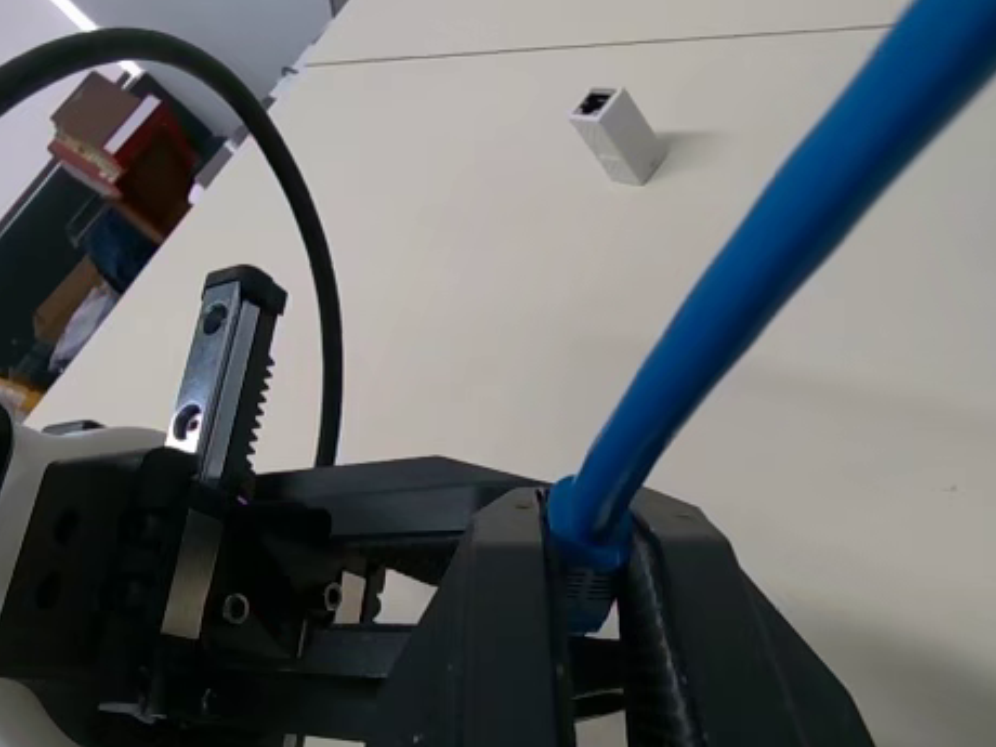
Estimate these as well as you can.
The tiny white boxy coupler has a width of 2.2 cm.
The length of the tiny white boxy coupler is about 4.0 cm.
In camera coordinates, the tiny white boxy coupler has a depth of 31.0 cm.
